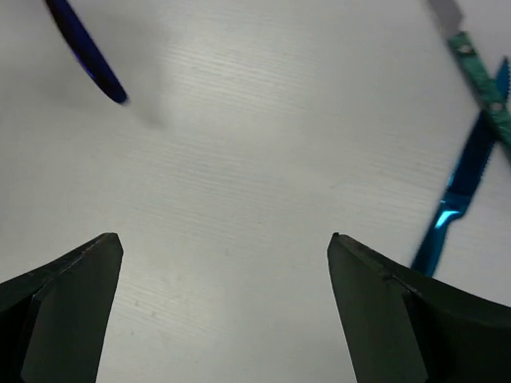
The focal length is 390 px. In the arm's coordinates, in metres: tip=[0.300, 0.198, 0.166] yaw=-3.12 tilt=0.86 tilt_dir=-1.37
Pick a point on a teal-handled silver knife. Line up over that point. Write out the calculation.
Teal-handled silver knife: pixel (487, 85)
Where the gripper would land: (268, 212)
Offset right in the picture ≈ 0.154 m
Offset up in the picture ≈ 0.089 m
Picture right, in the arm's axes = (cos(yaw), sin(yaw)) = (cos(-3.12), sin(-3.12)) = (-1.000, -0.022)
Picture up, in the arm's axes = (-sin(yaw), cos(yaw)) = (0.022, -1.000)
Move = offset right × picture right + offset up × picture up = 0.154 × (-1.000, -0.022) + 0.089 × (0.022, -1.000) = (-0.152, -0.092) m
New position = tip + move = (0.300, 0.198) + (-0.152, -0.092) = (0.148, 0.106) m
Length of the move = √((-0.152)² + (-0.092)²) = 0.178 m
Lined up to begin with (within 0.02 m)? 0.178 ≥ 0.02, so no
